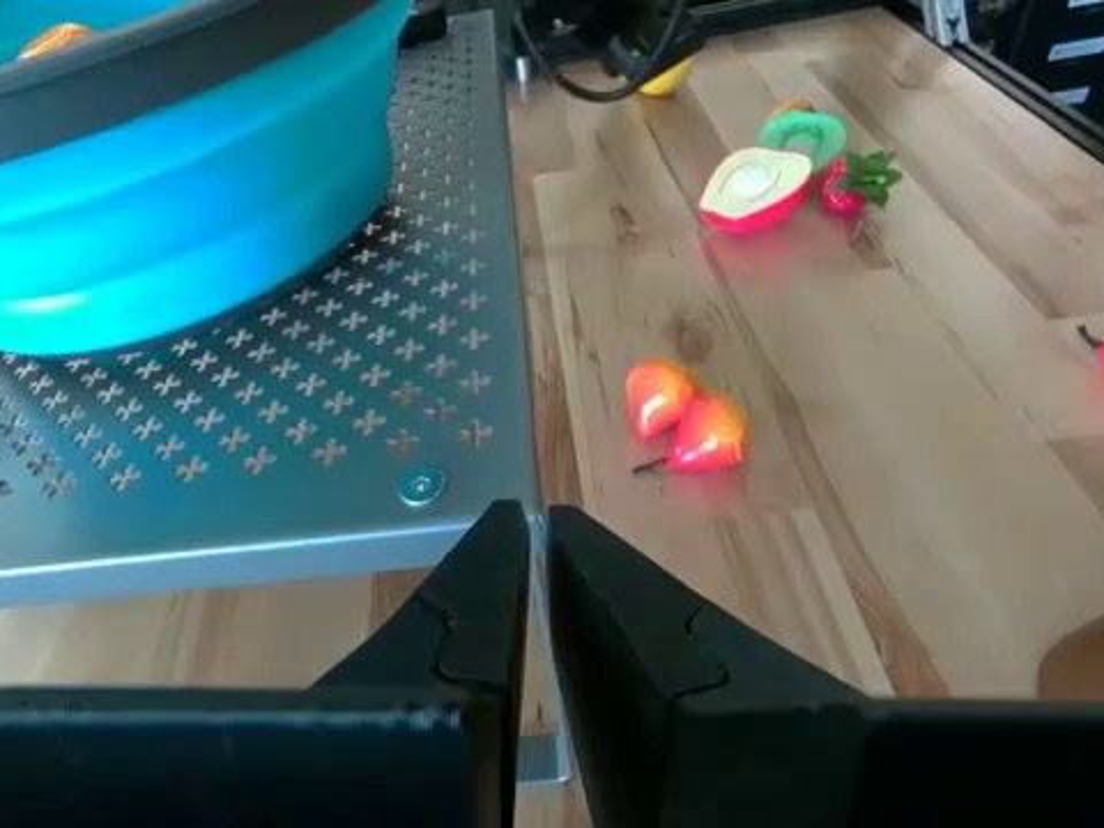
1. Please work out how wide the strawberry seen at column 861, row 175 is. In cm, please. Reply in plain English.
Close to 3.6 cm.
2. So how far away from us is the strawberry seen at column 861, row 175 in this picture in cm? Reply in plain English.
It's roughly 41.1 cm from the lens.
